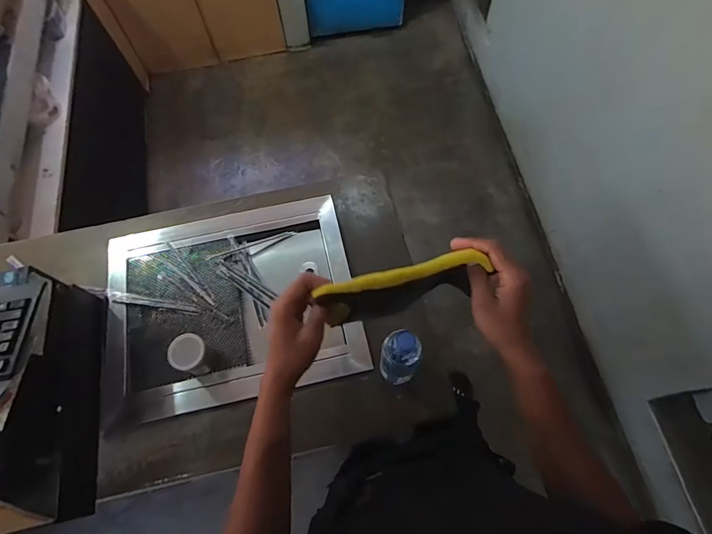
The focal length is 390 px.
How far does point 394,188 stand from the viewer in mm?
2239

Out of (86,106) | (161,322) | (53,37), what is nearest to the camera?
(161,322)

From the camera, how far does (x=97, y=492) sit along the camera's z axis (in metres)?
0.74

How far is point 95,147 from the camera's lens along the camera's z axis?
2.07 m

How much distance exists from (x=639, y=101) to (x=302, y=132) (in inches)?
66.27

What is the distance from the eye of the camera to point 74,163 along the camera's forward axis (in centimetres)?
194.6

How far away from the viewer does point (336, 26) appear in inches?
98.88

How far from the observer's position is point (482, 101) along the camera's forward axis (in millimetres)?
2250

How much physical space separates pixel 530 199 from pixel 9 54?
7.140ft

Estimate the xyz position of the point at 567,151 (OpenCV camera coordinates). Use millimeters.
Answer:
(938, -515, 1734)

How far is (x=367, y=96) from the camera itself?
2.41 meters

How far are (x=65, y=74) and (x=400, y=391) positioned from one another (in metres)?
1.79

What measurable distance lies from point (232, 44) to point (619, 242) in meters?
2.40

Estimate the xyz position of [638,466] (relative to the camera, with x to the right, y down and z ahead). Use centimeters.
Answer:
(106.5, 75.1, 147.0)

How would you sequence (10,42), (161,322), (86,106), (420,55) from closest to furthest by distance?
(161,322) → (10,42) → (86,106) → (420,55)

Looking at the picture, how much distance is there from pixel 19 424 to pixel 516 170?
7.091 ft

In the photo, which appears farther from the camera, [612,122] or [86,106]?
[86,106]

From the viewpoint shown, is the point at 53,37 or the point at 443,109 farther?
the point at 443,109

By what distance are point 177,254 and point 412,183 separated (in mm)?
1566

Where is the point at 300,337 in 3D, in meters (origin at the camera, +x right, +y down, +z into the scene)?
(-0.066, 0.084, 0.464)

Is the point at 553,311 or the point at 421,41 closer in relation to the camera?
the point at 553,311

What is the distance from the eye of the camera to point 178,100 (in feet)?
7.43

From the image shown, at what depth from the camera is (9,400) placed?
0.60m
